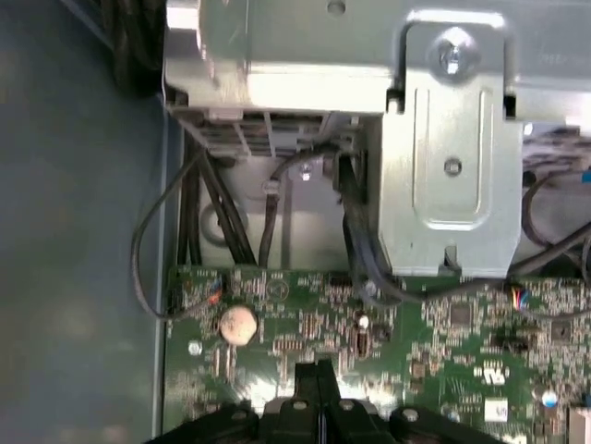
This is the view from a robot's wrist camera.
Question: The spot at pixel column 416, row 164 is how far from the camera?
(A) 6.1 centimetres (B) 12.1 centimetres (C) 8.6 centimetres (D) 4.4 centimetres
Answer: (B) 12.1 centimetres

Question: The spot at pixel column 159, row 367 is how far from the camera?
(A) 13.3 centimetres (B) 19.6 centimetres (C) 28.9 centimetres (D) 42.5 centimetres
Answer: (B) 19.6 centimetres

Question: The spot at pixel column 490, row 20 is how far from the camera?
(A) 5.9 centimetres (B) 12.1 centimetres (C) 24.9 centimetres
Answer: (B) 12.1 centimetres

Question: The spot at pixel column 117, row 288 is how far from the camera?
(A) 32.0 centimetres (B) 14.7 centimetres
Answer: (B) 14.7 centimetres

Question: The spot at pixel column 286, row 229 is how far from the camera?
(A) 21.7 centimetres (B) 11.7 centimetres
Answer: (A) 21.7 centimetres

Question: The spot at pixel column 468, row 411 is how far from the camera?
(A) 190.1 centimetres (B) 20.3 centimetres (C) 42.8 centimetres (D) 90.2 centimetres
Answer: (B) 20.3 centimetres

